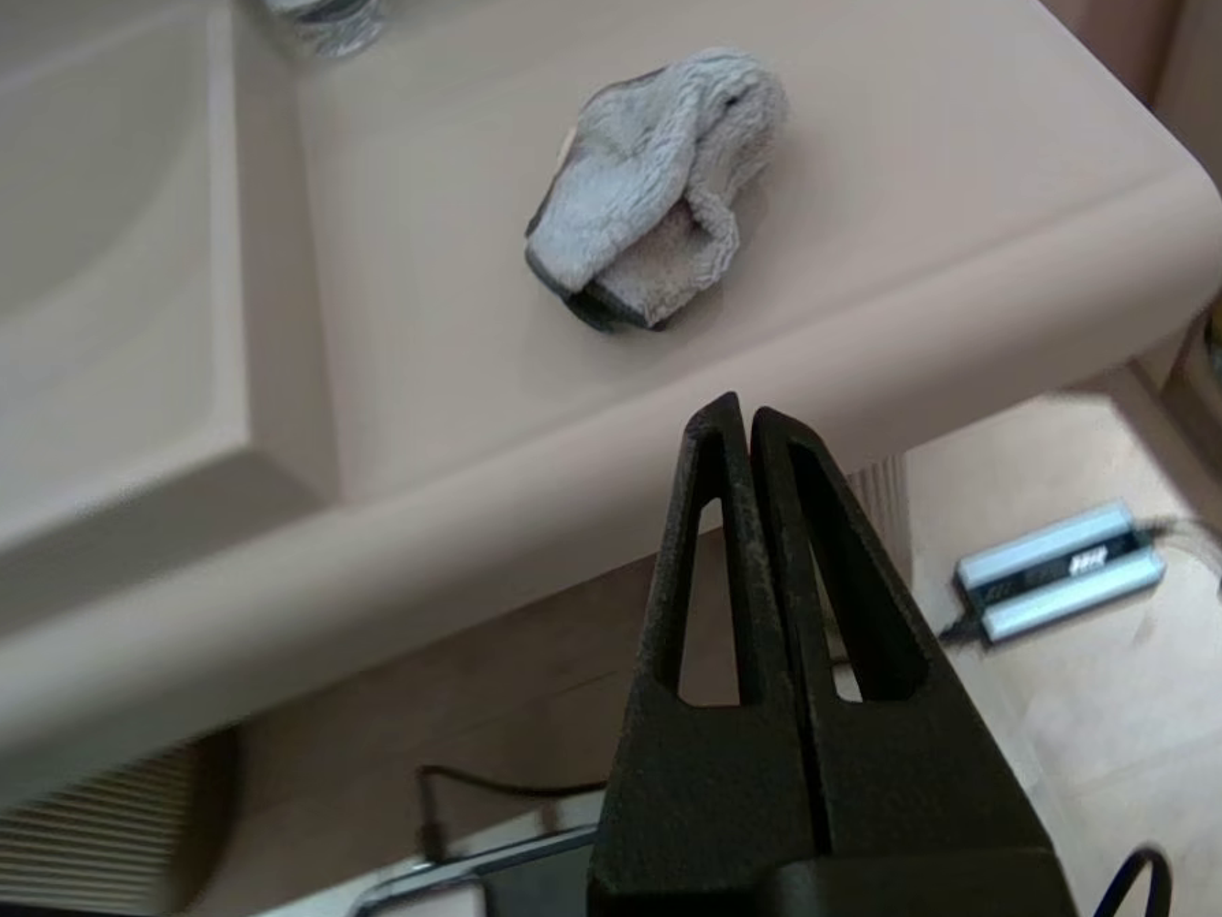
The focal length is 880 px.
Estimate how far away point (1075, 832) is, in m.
0.949
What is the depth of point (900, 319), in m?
0.346
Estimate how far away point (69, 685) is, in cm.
36.2
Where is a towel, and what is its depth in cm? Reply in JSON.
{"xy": [636, 239], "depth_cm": 33.7}
